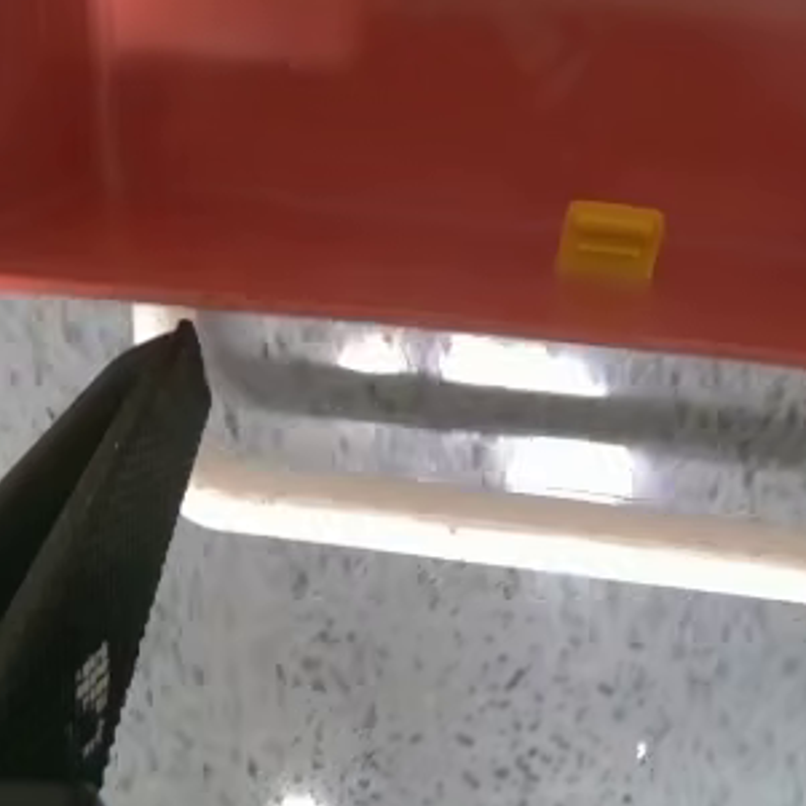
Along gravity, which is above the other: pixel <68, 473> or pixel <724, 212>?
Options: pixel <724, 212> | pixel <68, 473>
pixel <68, 473>

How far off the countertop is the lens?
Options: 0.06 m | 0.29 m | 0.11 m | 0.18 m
0.18 m

